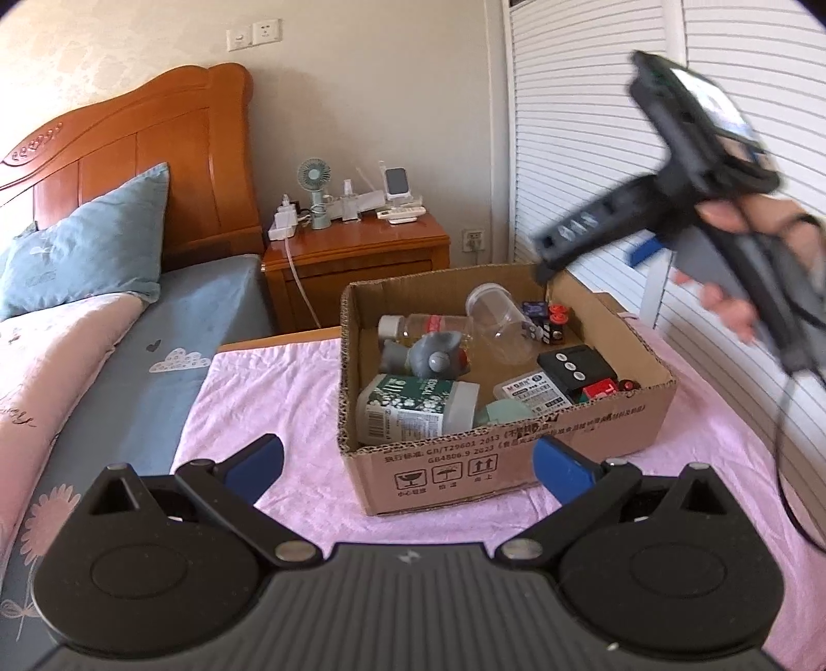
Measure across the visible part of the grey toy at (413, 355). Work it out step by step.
Real size ≈ 7.1 cm
Edges: (382, 355), (466, 355)
Apparent size = 466 - 382 = 84 px
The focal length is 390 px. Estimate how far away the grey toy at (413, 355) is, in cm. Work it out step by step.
Depth = focal length · real size / apparent size = 390 · 7.1 / 84 = 33.0 cm
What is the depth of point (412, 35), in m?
0.940
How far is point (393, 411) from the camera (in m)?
0.262
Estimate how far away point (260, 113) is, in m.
0.982
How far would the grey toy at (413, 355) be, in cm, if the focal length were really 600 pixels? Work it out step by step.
Depth = focal length · real size / apparent size = 600 · 7.1 / 84 = 50.7 cm
